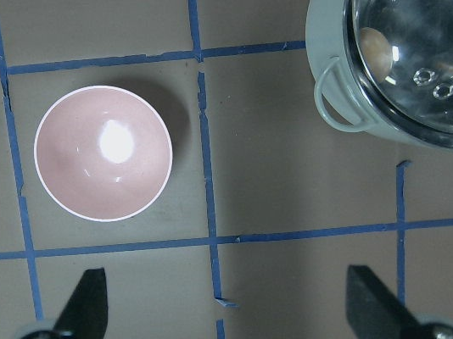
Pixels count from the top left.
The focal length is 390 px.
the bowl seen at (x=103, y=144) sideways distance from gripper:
left 126mm
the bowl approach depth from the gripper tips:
326mm
